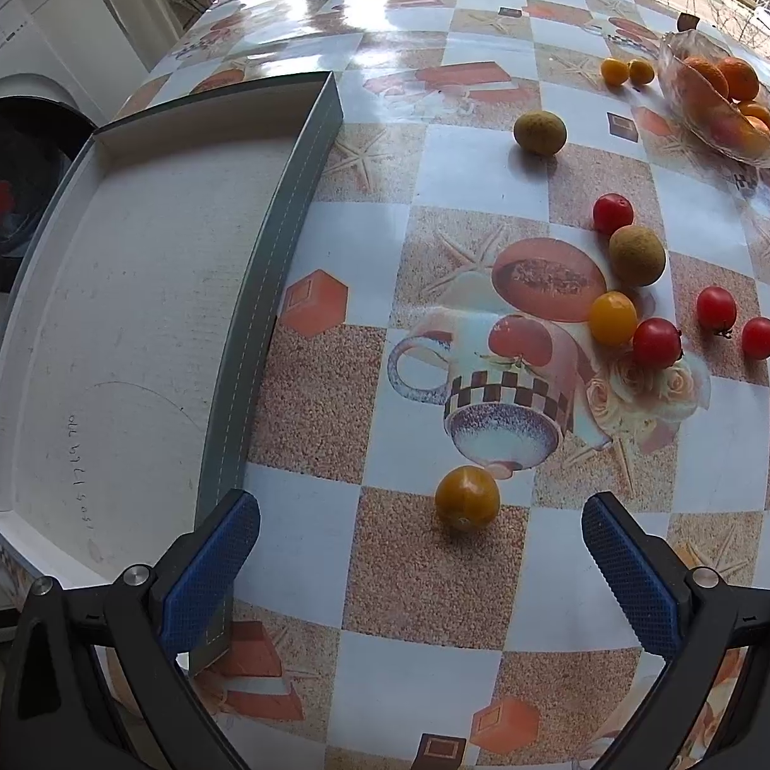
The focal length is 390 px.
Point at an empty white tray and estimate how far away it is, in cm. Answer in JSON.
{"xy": [118, 302], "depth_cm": 16.7}
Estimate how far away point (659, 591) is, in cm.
6.1
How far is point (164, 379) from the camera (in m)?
0.155
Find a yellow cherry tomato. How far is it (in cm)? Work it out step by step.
Position in the image: (467, 497)
Edge pixels: (461, 466), (472, 531)
Apparent size = √((472 - 461)² + (531 - 466)²) = 66 px
Real size ≈ 2.3 cm
Distance = focal length · real size / apparent size = 390 · 2.3 / 66 = 13.6 cm
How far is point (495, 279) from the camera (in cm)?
16.1
